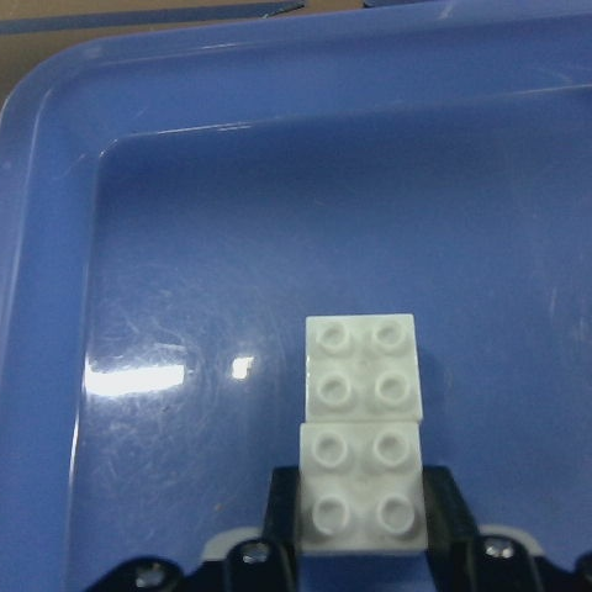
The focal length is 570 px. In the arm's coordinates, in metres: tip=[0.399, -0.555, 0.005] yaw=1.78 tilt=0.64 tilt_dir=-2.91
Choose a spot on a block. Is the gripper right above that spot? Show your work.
Block: at (363, 373)
Going straight down, the gripper lands at: (360, 502)
Error right in the picture ≈ 0.002 m
Error up in the picture ≈ 0.031 m
Picture right, in the arm's axes = (cos(yaw), sin(yaw)) = (cos(1.78), sin(1.78)) = (-0.208, 0.978)
Picture up, in the arm's axes = (-sin(yaw), cos(yaw)) = (-0.978, -0.208)
Move = error right × picture right + error up × picture up = 0.002 × (-0.208, 0.978) + 0.031 × (-0.978, -0.208) = (-0.031, -0.004) m
New position = tip + move = (0.399, -0.555) + (-0.031, -0.004) = (0.368, -0.559) m
Length of the move = √((-0.031)² + (-0.004)²) = 0.031 m
Lined up (within 0.02 m)? 0.031 ≥ 0.02, so no
